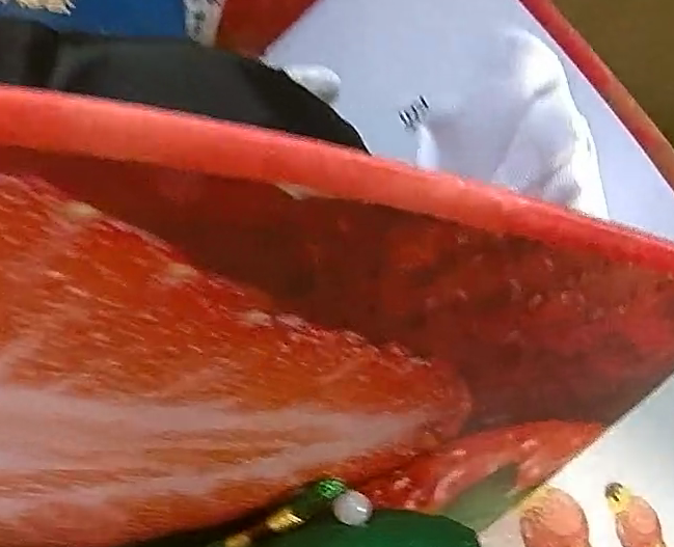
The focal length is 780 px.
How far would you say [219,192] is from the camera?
0.084 meters

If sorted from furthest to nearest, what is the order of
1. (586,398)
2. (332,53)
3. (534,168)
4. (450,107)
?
1. (332,53)
2. (450,107)
3. (534,168)
4. (586,398)

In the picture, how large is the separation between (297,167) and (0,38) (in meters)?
0.115

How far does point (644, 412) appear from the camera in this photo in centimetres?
32.3

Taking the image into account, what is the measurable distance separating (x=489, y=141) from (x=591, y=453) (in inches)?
5.23

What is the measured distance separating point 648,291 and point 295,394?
2.55 inches

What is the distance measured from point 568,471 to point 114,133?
0.779 ft

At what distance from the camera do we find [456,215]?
0.098 metres

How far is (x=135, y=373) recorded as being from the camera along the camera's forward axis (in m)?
0.104

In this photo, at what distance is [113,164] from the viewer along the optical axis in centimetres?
7.7

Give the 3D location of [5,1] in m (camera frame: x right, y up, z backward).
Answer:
(-0.095, 0.083, -0.200)

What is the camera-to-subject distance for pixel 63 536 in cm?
13.8

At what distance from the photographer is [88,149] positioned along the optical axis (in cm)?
7.4

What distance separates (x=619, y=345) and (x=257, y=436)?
7.2 cm

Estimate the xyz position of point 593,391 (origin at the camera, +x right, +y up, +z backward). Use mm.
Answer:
(55, -24, -156)

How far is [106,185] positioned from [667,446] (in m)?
0.303

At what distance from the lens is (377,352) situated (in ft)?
0.387

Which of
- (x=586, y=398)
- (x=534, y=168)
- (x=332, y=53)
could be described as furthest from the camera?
(x=332, y=53)

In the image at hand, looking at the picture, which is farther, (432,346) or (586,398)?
(586,398)

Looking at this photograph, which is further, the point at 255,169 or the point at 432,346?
the point at 432,346

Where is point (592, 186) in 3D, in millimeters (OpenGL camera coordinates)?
(68, 25, -197)

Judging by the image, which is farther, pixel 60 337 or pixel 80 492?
pixel 80 492

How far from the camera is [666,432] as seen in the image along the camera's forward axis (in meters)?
0.322
